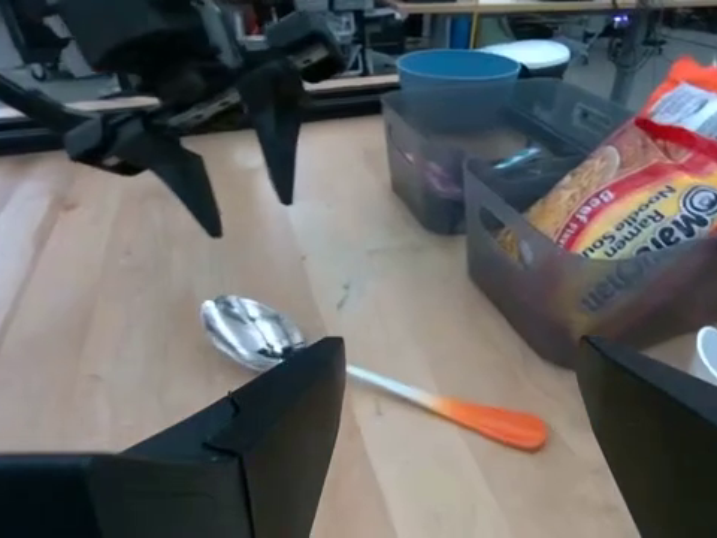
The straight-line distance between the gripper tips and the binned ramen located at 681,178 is twenty-three centimetres.
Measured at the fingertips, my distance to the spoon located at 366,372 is seventeen centimetres.
